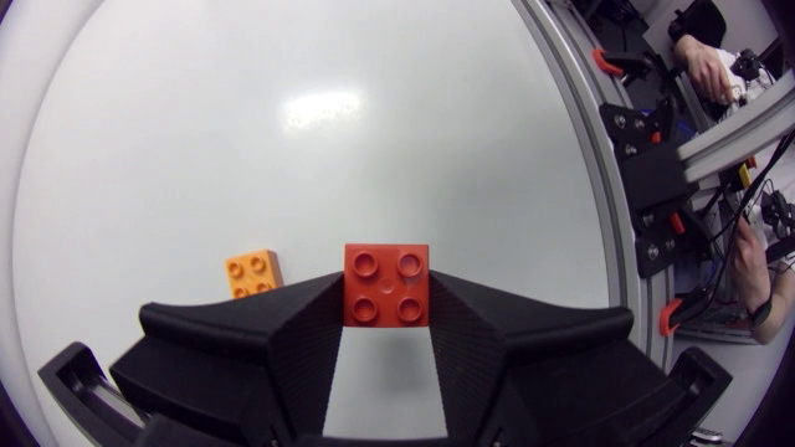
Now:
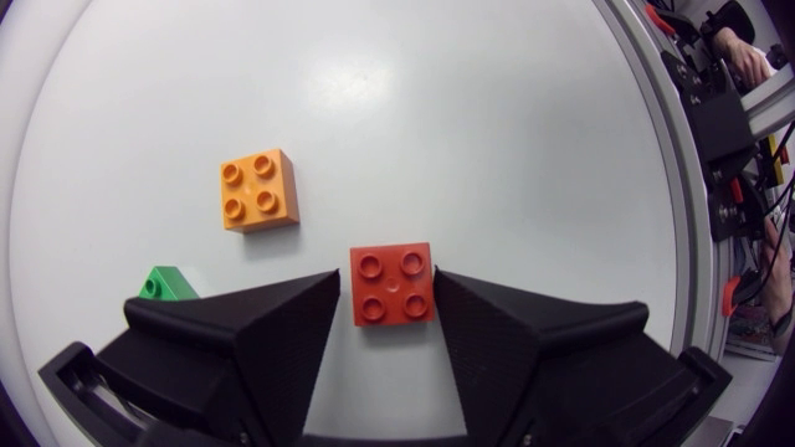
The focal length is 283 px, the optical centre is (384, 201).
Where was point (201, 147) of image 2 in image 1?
[203, 236]
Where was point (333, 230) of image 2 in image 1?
hidden
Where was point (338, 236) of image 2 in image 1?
hidden
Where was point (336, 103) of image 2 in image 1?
[303, 203]
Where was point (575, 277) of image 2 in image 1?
hidden
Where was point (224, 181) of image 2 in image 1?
[229, 273]
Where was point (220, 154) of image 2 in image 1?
[219, 243]
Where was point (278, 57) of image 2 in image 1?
[254, 158]
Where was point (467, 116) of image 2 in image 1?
[405, 206]
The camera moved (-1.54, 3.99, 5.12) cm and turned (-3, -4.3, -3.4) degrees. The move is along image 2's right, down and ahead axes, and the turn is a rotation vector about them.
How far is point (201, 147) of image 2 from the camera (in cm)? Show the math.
Same point in image 1: (203, 236)
Lens distortion: too large to triangulate
Depth ≈ 13.7 cm
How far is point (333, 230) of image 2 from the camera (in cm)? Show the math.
Same point in image 1: hidden, so can't triangulate
Depth ≈ 12.9 cm
